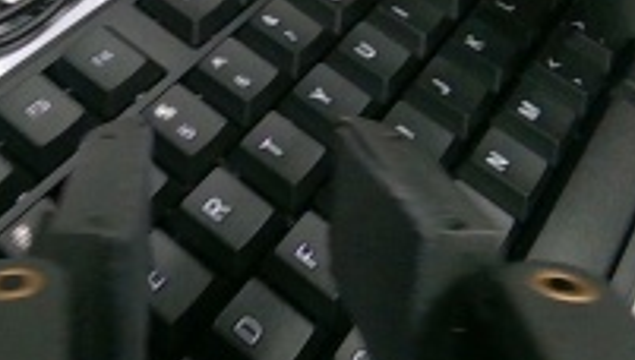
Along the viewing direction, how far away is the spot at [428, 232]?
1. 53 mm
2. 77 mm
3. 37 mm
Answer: 2. 77 mm
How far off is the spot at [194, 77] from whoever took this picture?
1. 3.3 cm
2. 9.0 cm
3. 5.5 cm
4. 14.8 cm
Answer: 4. 14.8 cm
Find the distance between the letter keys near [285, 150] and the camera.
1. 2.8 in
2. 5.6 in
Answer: 2. 5.6 in
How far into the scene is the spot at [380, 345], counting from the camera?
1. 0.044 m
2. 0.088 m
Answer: 2. 0.088 m
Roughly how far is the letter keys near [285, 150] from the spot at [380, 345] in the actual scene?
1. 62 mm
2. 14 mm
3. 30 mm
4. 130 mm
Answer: 1. 62 mm
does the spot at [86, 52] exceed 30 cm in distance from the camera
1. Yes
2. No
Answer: 2. No
